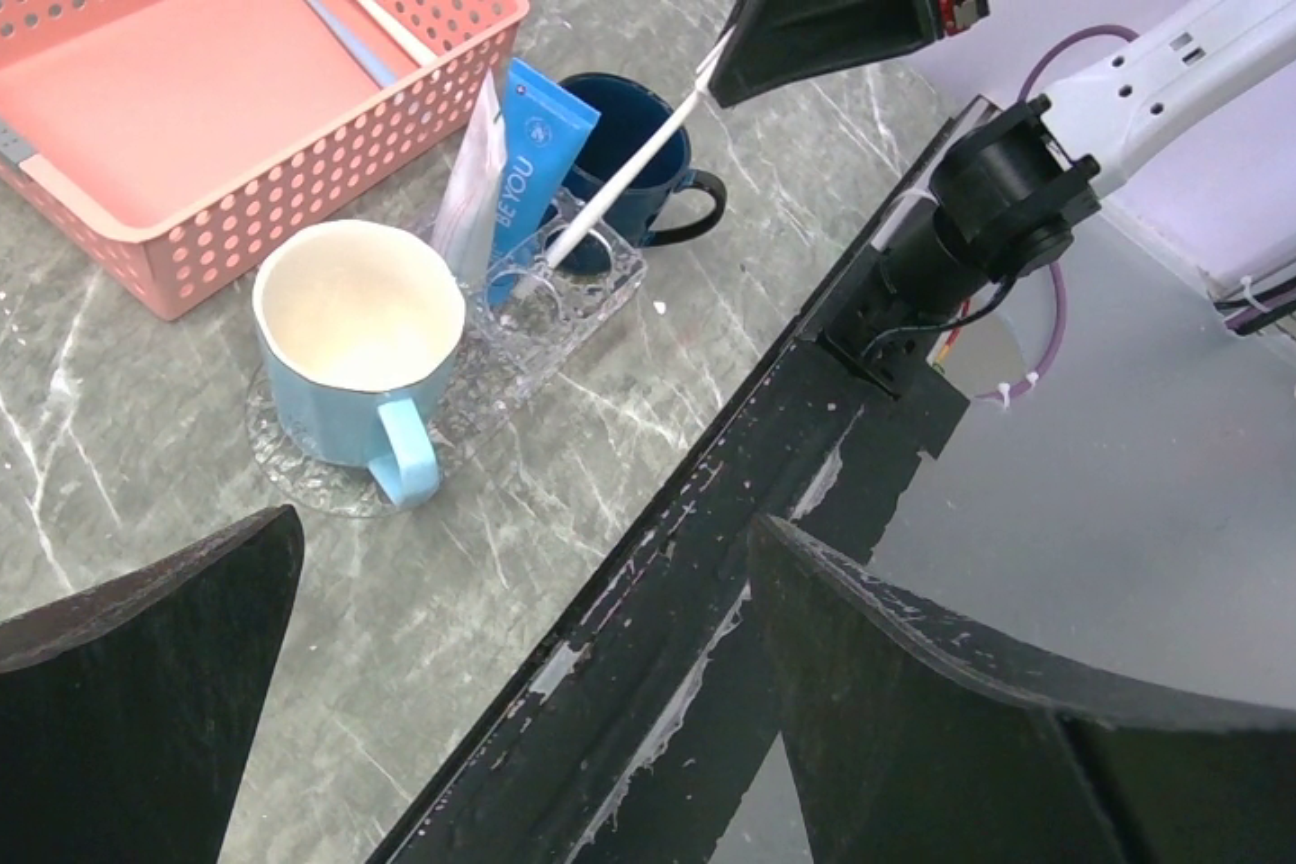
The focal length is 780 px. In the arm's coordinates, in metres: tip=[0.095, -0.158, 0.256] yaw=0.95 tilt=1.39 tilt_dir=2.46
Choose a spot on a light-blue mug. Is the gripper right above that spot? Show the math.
Light-blue mug: at (357, 292)
Spot straight below the gripper: (387, 716)
Offset right in the picture ≈ -0.040 m
Offset up in the picture ≈ 0.167 m
Picture right, in the arm's axes = (cos(yaw), sin(yaw)) = (cos(0.95), sin(0.95)) = (0.582, 0.813)
Picture up, in the arm's axes = (-sin(yaw), cos(yaw)) = (-0.813, 0.582)
Move = offset right × picture right + offset up × picture up = -0.040 × (0.582, 0.813) + 0.167 × (-0.813, 0.582) = (-0.159, 0.065) m
Goal = tip + move = (0.095, -0.158) + (-0.159, 0.065) = (-0.064, -0.093) m
Distance to move = √((-0.159)² + 0.065²) = 0.172 m
Lined up (within 0.02 m)? 0.172 ≥ 0.02, so no
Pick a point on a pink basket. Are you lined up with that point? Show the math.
Pink basket: at (188, 125)
Spot straight below the gripper: (387, 716)
Offset right in the picture ≈ -0.155 m
Offset up in the picture ≈ 0.329 m
Picture right, in the arm's axes = (cos(yaw), sin(yaw)) = (cos(0.95), sin(0.95)) = (0.582, 0.813)
Picture up, in the arm's axes = (-sin(yaw), cos(yaw)) = (-0.813, 0.582)
Move = offset right × picture right + offset up × picture up = -0.155 × (0.582, 0.813) + 0.329 × (-0.813, 0.582) = (-0.358, 0.065) m
Goal = tip + move = (0.095, -0.158) + (-0.358, 0.065) = (-0.263, -0.093) m
Distance to move = √((-0.358)² + 0.065²) = 0.364 m
Lined up (within 0.02 m)? 0.364 ≥ 0.02, so no
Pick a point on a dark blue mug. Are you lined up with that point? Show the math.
Dark blue mug: at (632, 108)
Spot straight below the gripper: (387, 716)
Offset right in the picture ≈ 0.100 m
Offset up in the picture ≈ 0.341 m
Picture right, in the arm's axes = (cos(yaw), sin(yaw)) = (cos(0.95), sin(0.95)) = (0.582, 0.813)
Picture up, in the arm's axes = (-sin(yaw), cos(yaw)) = (-0.813, 0.582)
Move = offset right × picture right + offset up × picture up = 0.100 × (0.582, 0.813) + 0.341 × (-0.813, 0.582) = (-0.219, 0.280) m
Goal = tip + move = (0.095, -0.158) + (-0.219, 0.280) = (-0.124, 0.122) m
Distance to move = √((-0.219)² + 0.280²) = 0.355 m
Lined up (within 0.02 m)? 0.355 ≥ 0.02, so no
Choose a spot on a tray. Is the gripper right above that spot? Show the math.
Tray: at (521, 341)
Spot straight below the gripper: (387, 716)
Offset right in the picture ≈ 0.054 m
Offset up in the picture ≈ 0.215 m
Picture right, in the arm's axes = (cos(yaw), sin(yaw)) = (cos(0.95), sin(0.95)) = (0.582, 0.813)
Picture up, in the arm's axes = (-sin(yaw), cos(yaw)) = (-0.813, 0.582)
Move = offset right × picture right + offset up × picture up = 0.054 × (0.582, 0.813) + 0.215 × (-0.813, 0.582) = (-0.143, 0.169) m
Goal = tip + move = (0.095, -0.158) + (-0.143, 0.169) = (-0.048, 0.011) m
Distance to move = √((-0.143)² + 0.169²) = 0.221 m
Lined up (within 0.02 m)? 0.221 ≥ 0.02, so no
